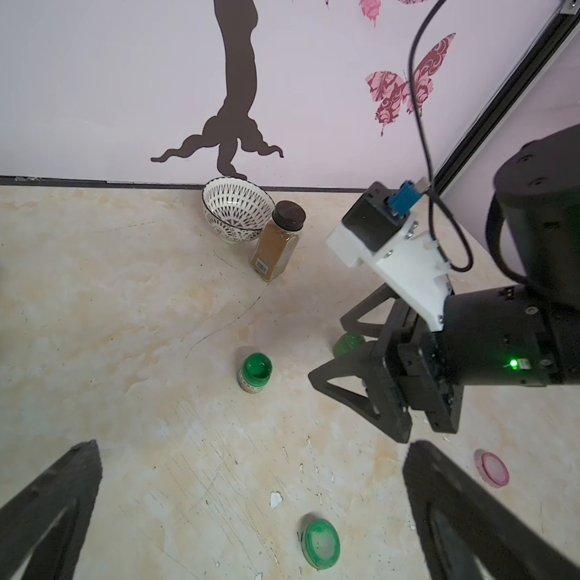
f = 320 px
In the camera image, with column numbers increasing leftward, does the light green lid have a larger or smaller column number than the gripper? smaller
Which of the light green lid or the brown spice jar would a ball rolled straight from the camera at constant speed take longer to hit, if aimed at each in turn? the brown spice jar
Would an on-camera flash light the light green lid less strongly than the brown spice jar? no
